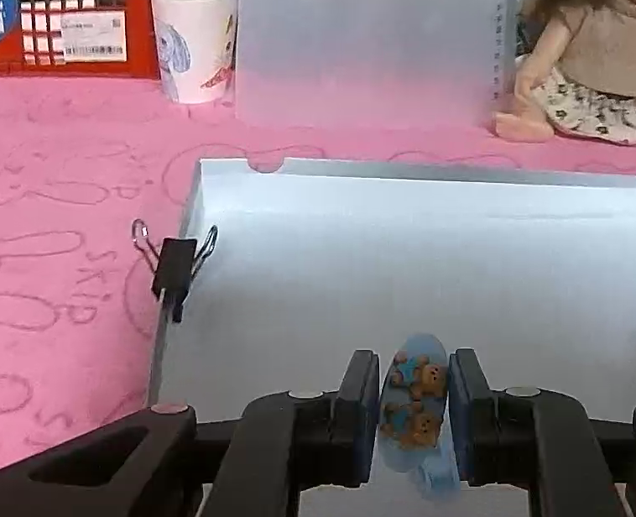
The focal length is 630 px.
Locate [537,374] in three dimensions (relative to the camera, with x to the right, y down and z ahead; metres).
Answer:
(0.098, 0.054, 0.270)

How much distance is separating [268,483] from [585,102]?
1.649 ft

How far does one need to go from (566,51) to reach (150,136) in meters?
0.34

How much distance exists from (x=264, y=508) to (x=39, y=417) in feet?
0.67

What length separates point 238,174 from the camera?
34.4 centimetres

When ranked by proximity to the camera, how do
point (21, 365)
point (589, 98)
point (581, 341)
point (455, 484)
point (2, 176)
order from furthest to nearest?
point (589, 98), point (2, 176), point (581, 341), point (21, 365), point (455, 484)

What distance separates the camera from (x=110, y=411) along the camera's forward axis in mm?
245

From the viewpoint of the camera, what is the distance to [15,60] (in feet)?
1.66

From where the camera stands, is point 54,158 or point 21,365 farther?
point 54,158

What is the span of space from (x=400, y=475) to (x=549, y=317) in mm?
124

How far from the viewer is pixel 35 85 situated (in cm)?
49.1

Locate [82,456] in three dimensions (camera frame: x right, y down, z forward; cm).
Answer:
(-3.5, 2.9, 8.4)

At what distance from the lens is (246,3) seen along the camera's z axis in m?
0.43

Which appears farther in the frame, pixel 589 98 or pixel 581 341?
pixel 589 98

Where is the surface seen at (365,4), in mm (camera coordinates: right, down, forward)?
(32, -193, 450)

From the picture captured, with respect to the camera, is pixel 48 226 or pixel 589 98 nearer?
pixel 48 226

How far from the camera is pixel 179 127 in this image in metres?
0.45

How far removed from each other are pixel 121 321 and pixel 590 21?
1.372 ft

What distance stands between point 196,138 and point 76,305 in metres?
0.18

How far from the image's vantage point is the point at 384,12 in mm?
454

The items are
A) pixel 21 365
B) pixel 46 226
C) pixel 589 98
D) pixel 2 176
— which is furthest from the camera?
pixel 589 98

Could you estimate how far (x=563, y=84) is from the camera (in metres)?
0.49

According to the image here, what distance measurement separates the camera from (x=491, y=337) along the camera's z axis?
0.941 feet
